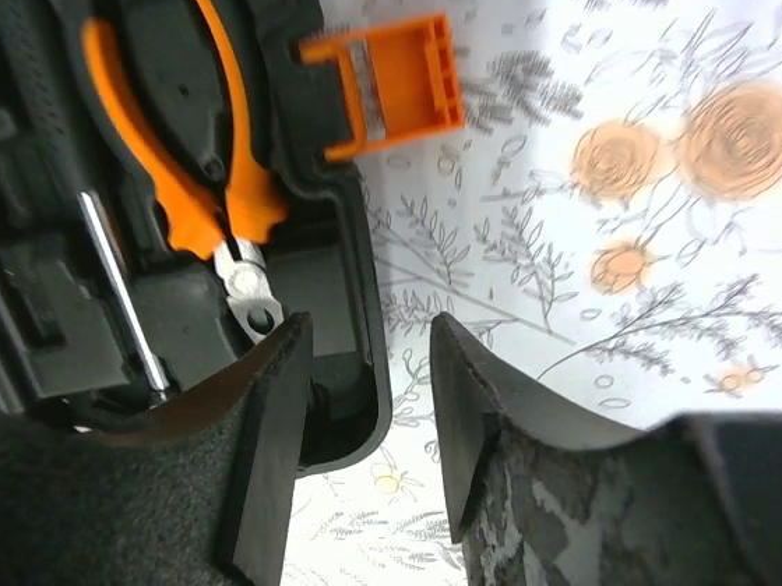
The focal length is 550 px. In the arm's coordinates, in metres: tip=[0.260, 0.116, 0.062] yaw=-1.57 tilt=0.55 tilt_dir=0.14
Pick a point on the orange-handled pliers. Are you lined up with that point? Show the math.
Orange-handled pliers: pixel (253, 205)
Going straight down, the gripper lands at: (379, 282)
Error right in the image ≈ -0.039 m
Error up in the image ≈ 0.026 m
Image right, in the arm's axes = (cos(yaw), sin(yaw)) = (cos(-1.57), sin(-1.57)) = (0.001, -1.000)
Image up, in the arm's axes = (-sin(yaw), cos(yaw)) = (1.000, 0.001)
Move = error right * image right + error up * image up = -0.039 * (0.001, -1.000) + 0.026 * (1.000, 0.001) = (0.026, 0.039) m
Goal = tip + move = (0.260, 0.116) + (0.026, 0.039) = (0.286, 0.155) m
Length of the move = sqrt(0.026^2 + 0.039^2) = 0.047 m
Lined up (within 0.02 m)? 0.047 >= 0.02, so no
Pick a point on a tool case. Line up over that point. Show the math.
Tool case: pixel (27, 331)
Going straight down, the gripper lands at: (379, 282)
Error right in the image ≈ -0.127 m
Error up in the image ≈ -0.023 m
Image right, in the arm's axes = (cos(yaw), sin(yaw)) = (cos(-1.57), sin(-1.57)) = (0.001, -1.000)
Image up, in the arm's axes = (-sin(yaw), cos(yaw)) = (1.000, 0.001)
Move = error right * image right + error up * image up = -0.127 * (0.001, -1.000) + (-0.023) * (1.000, 0.001) = (-0.023, 0.127) m
Goal = tip + move = (0.260, 0.116) + (-0.023, 0.127) = (0.237, 0.243) m
Length of the move = sqrt((-0.023)^2 + 0.127^2) = 0.129 m
Lined up before moving (within 0.02 m)? 0.129 >= 0.02, so no
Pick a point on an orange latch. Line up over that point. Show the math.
Orange latch: pixel (412, 69)
Going straight down, the gripper lands at: (379, 282)
Error right in the image ≈ 0.010 m
Error up in the image ≈ 0.066 m
Image right, in the arm's axes = (cos(yaw), sin(yaw)) = (cos(-1.57), sin(-1.57)) = (0.001, -1.000)
Image up, in the arm's axes = (-sin(yaw), cos(yaw)) = (1.000, 0.001)
Move = error right * image right + error up * image up = 0.010 * (0.001, -1.000) + 0.066 * (1.000, 0.001) = (0.066, -0.010) m
Goal = tip + move = (0.260, 0.116) + (0.066, -0.010) = (0.326, 0.106) m
Length of the move = sqrt(0.066^2 + (-0.010)^2) = 0.067 m
Lined up before moving (within 0.02 m)? 0.067 >= 0.02, so no
